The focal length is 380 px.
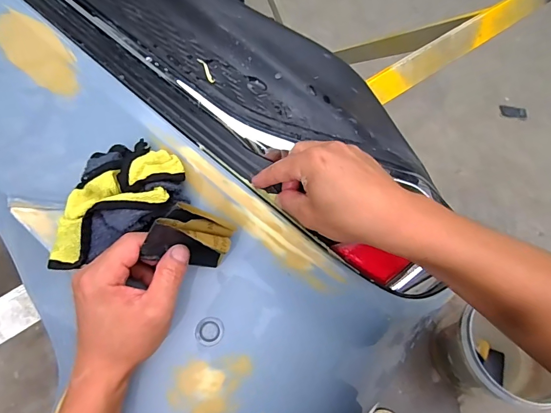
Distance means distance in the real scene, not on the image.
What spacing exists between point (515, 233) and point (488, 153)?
0.393 m

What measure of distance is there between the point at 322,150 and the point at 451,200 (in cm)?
139.9

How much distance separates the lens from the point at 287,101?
0.390 metres

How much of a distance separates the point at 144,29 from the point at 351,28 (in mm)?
1992

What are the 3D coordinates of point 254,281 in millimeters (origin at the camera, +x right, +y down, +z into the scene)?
(-19, 70, 353)

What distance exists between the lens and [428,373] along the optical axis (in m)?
1.241

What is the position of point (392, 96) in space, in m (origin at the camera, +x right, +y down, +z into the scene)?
(0.168, -0.158, 0.545)

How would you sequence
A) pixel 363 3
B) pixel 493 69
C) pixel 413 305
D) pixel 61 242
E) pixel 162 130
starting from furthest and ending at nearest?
1. pixel 363 3
2. pixel 493 69
3. pixel 413 305
4. pixel 162 130
5. pixel 61 242

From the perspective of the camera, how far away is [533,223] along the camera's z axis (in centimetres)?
146.4

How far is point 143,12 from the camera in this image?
0.412 m

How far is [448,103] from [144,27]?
5.433 feet

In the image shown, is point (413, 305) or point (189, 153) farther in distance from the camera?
point (413, 305)

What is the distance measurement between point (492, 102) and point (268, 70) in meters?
1.734

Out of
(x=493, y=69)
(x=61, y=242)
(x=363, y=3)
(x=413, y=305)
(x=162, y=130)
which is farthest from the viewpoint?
(x=363, y=3)

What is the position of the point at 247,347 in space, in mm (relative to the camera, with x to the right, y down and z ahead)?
(-26, 131, 351)

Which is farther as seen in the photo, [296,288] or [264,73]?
[264,73]

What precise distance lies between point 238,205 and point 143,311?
12.4cm

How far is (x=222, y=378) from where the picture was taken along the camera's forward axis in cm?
34.5

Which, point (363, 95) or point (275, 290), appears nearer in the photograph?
point (275, 290)

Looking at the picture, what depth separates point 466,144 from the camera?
1690 mm

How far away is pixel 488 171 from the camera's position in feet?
4.926

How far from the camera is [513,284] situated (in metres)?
0.249

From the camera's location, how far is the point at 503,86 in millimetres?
1745
